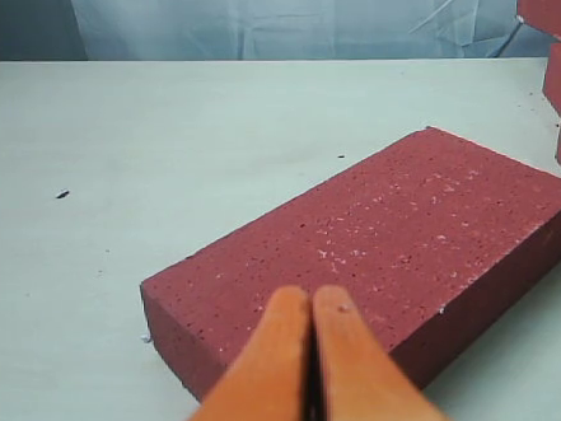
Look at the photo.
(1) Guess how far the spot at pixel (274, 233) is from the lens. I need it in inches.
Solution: 13.8 in
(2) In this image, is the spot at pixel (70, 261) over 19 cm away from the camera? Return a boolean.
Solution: true
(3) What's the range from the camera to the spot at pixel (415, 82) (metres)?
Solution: 0.619 m
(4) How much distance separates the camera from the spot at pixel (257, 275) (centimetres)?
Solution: 32.3 cm
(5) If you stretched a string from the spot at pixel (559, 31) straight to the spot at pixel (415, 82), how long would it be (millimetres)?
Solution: 138 mm
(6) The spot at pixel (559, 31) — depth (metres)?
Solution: 0.558 m
